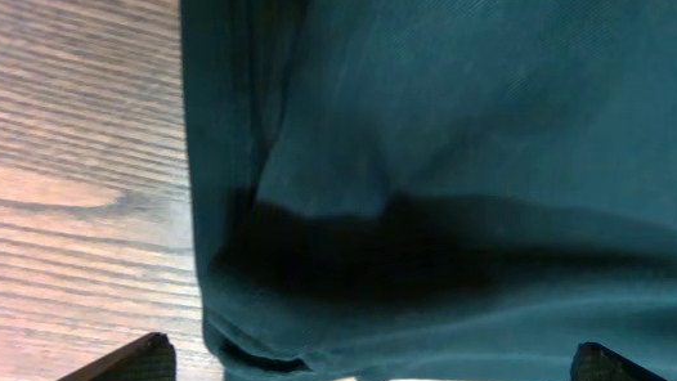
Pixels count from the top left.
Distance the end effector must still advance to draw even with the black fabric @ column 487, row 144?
5.3 cm.
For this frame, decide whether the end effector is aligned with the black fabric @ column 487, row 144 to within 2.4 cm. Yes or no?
No
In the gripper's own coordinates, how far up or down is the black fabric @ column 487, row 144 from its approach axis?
Up by 3.4 cm.
